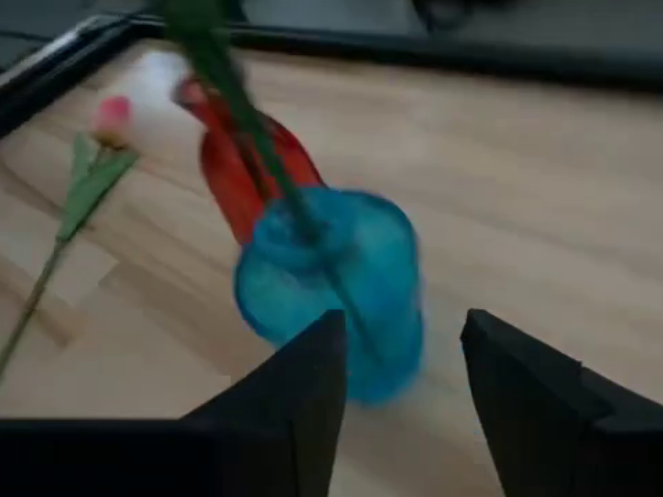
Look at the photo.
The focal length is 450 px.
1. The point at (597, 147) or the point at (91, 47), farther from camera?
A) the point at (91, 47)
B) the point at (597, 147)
A
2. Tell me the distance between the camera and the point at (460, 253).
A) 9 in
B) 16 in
A
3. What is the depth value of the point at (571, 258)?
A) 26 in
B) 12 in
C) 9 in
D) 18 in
C
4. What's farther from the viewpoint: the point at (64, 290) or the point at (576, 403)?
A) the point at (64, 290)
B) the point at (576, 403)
A
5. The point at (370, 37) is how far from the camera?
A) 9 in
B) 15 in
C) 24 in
B
